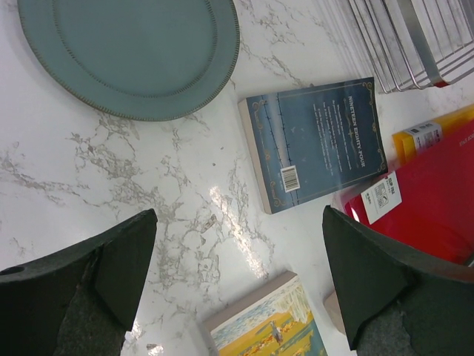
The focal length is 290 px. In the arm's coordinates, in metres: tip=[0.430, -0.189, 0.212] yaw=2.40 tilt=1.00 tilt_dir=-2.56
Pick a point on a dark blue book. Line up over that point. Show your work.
Dark blue book: pixel (315, 141)
Spot straight below the gripper: (178, 208)
Gap right in the image: about 0.176 m
Gap up in the image: about 0.086 m
Image right, in the arm's axes = (cos(yaw), sin(yaw)) = (cos(2.40), sin(2.40)) = (-0.737, 0.675)
Image up, in the arm's axes = (-sin(yaw), cos(yaw)) = (-0.675, -0.737)
Move = gap right * image right + gap up * image up = 0.176 * (-0.737, 0.675) + 0.086 * (-0.675, -0.737) = (-0.188, 0.055) m
New position = tip + move = (0.430, -0.189) + (-0.188, 0.055) = (0.242, -0.134) m
Distance to move = sqrt((-0.188)^2 + 0.055^2) = 0.196 m
Lined up before the move (within 0.02 m)? 0.196 >= 0.02, so no
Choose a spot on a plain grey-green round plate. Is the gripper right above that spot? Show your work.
Plain grey-green round plate: pixel (141, 59)
Spot straight below the gripper: (178, 208)
Gap right in the image: about -0.046 m
Gap up in the image: about 0.168 m
Image right, in the arm's axes = (cos(yaw), sin(yaw)) = (cos(2.40), sin(2.40)) = (-0.737, 0.675)
Image up, in the arm's axes = (-sin(yaw), cos(yaw)) = (-0.675, -0.737)
Move = gap right * image right + gap up * image up = -0.046 * (-0.737, 0.675) + 0.168 * (-0.675, -0.737) = (-0.079, -0.155) m
New position = tip + move = (0.430, -0.189) + (-0.079, -0.155) = (0.351, -0.344) m
Distance to move = sqrt((-0.079)^2 + (-0.155)^2) = 0.174 m
Lined up (within 0.02 m)? 0.174 >= 0.02, so no
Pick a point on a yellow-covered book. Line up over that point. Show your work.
Yellow-covered book: pixel (415, 140)
Spot straight below the gripper: (178, 208)
Gap right in the image: about 0.373 m
Gap up in the image: about 0.103 m
Image right, in the arm's axes = (cos(yaw), sin(yaw)) = (cos(2.40), sin(2.40)) = (-0.737, 0.675)
Image up, in the arm's axes = (-sin(yaw), cos(yaw)) = (-0.675, -0.737)
Move = gap right * image right + gap up * image up = 0.373 * (-0.737, 0.675) + 0.103 * (-0.675, -0.737) = (-0.344, 0.176) m
New position = tip + move = (0.430, -0.189) + (-0.344, 0.176) = (0.086, -0.013) m
Distance to move = sqrt((-0.344)^2 + 0.176^2) = 0.386 m
Lined up before the move (within 0.02 m)? 0.386 >= 0.02, so no
